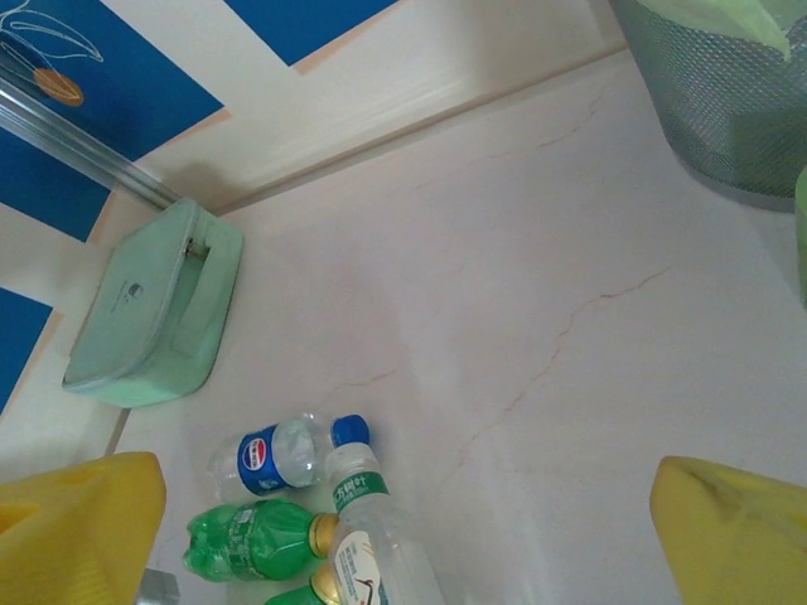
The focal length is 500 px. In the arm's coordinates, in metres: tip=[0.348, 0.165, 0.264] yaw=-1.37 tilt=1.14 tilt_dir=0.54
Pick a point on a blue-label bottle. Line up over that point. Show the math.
Blue-label bottle: at (284, 454)
Spot straight below the gripper: (669, 567)
Gap right in the picture ≈ -0.260 m
Gap up in the picture ≈ 0.088 m
Picture right, in the arm's axes = (cos(yaw), sin(yaw)) = (cos(-1.37), sin(-1.37)) = (0.199, -0.980)
Picture up, in the arm's axes = (-sin(yaw), cos(yaw)) = (0.980, 0.199)
Move = gap right · picture right + gap up · picture up = -0.260 · (0.199, -0.980) + 0.088 · (0.980, 0.199) = (0.034, 0.272) m
Goal = tip + move = (0.348, 0.165) + (0.034, 0.272) = (0.382, 0.437) m
Length of the move = √(0.034² + 0.272²) = 0.274 m
Lined up already (within 0.02 m)? 0.274 ≥ 0.02, so no
